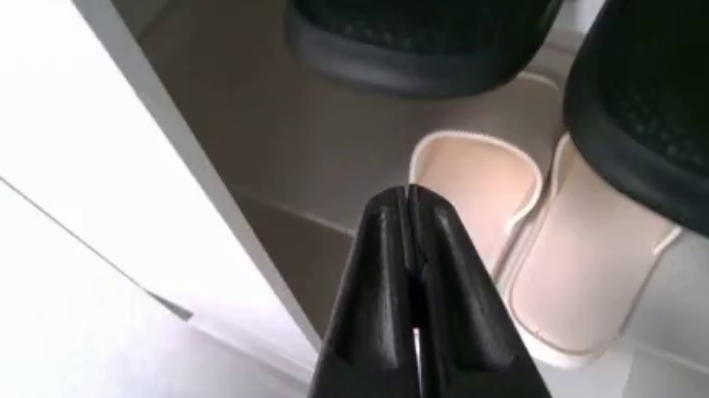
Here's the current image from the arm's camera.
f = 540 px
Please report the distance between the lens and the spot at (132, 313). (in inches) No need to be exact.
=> The depth at the spot at (132, 313) is 32 inches.
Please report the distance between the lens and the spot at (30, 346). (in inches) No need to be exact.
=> The depth at the spot at (30, 346) is 33 inches.
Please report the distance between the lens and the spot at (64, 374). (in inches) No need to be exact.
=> The depth at the spot at (64, 374) is 31 inches.
